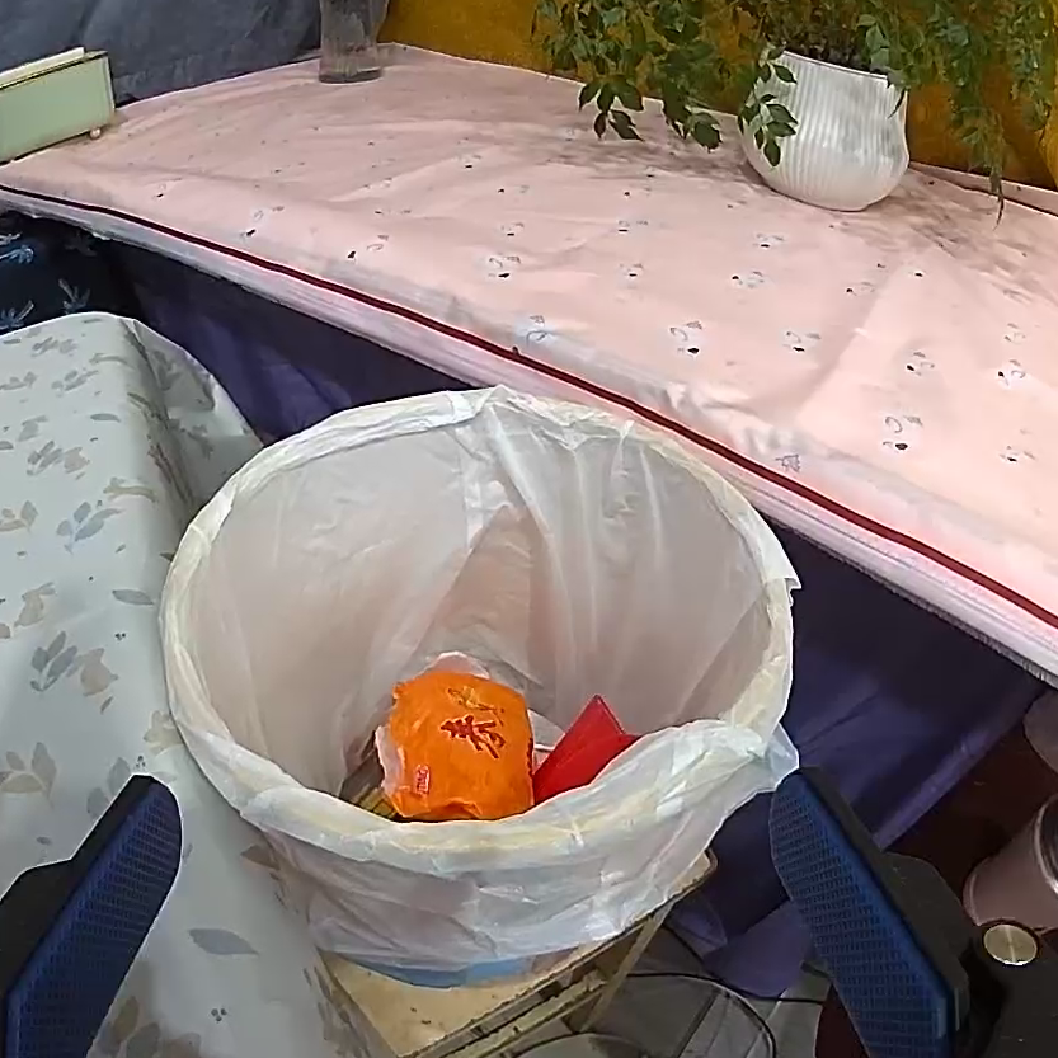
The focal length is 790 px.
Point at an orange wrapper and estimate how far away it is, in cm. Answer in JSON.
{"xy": [462, 748], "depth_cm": 38.1}
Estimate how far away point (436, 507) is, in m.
0.419
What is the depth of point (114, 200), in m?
0.592
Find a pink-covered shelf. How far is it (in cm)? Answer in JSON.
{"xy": [666, 278], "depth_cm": 46.1}
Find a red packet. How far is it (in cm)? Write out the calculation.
Position in the image: (583, 748)
Endpoints: (534, 792), (616, 718)
Size in pixels = sqrt((616 - 534)^2 + (792 - 718)^2) = 110 px
Real size: about 5.5 cm
Distance = focal length * real size / size in pixels = 790 * 5.5 / 110 = 39.5 cm
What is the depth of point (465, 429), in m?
0.398
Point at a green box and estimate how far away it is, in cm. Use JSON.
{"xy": [43, 100], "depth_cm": 75.1}
